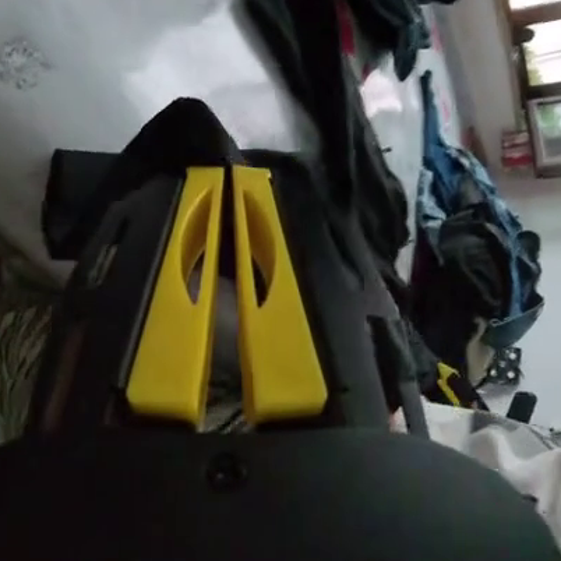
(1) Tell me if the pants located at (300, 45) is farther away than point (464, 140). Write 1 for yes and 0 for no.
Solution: 0
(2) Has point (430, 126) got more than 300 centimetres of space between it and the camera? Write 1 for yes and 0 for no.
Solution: 0
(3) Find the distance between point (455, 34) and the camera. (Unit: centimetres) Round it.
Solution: 169 centimetres.
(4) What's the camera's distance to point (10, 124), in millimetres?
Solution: 188 millimetres.
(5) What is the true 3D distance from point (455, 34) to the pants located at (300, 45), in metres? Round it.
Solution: 1.82 metres.
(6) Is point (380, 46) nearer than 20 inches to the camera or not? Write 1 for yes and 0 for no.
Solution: 0
